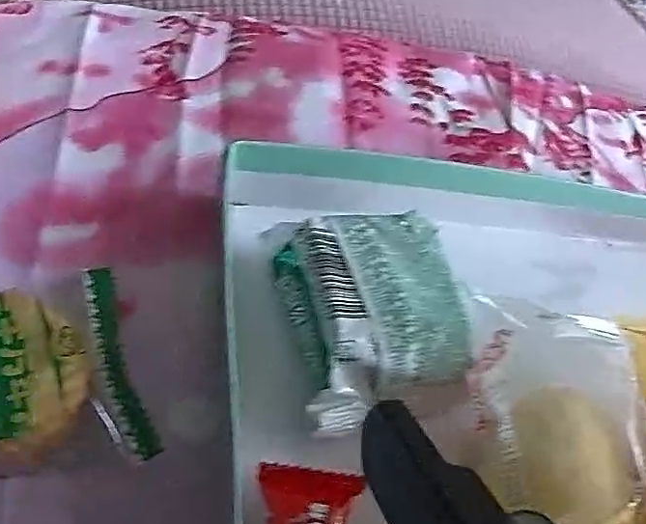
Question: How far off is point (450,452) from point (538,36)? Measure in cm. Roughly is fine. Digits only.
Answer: 32

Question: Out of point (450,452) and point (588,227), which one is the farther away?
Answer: point (588,227)

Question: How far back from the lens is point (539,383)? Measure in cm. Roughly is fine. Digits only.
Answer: 16

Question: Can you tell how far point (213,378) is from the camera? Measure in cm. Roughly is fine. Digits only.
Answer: 18

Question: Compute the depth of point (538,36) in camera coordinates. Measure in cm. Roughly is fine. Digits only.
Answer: 39

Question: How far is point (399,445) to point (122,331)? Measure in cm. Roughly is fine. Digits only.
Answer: 11

